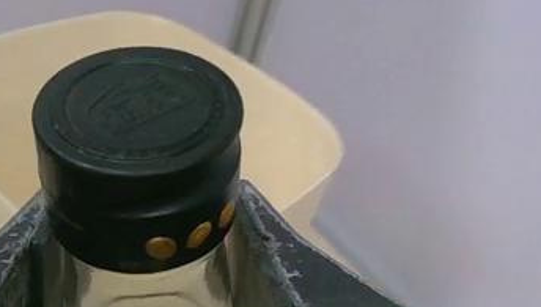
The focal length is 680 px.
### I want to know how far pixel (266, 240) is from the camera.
109 mm or so.

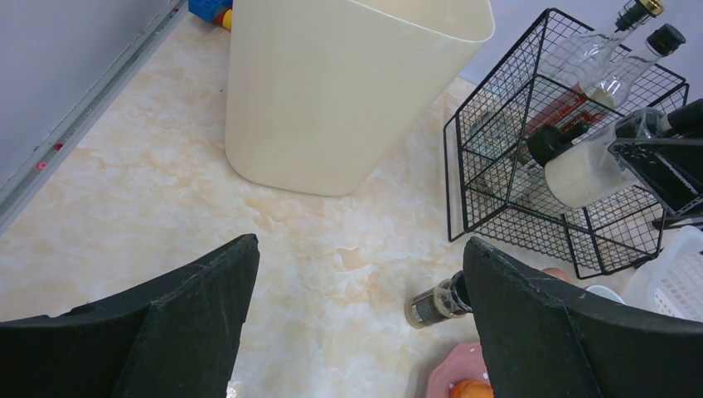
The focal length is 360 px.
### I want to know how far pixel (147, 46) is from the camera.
493 mm or so.

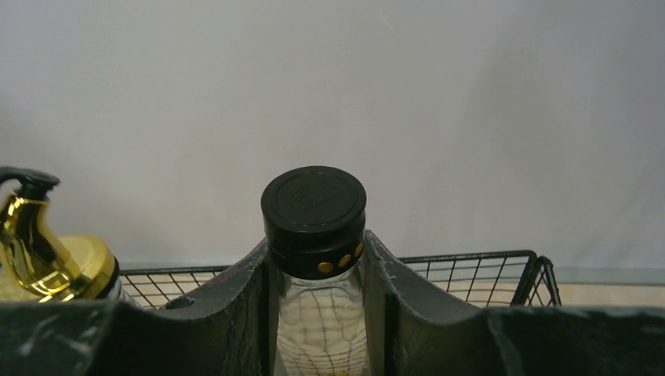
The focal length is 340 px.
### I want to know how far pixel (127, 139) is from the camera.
386 mm or so.

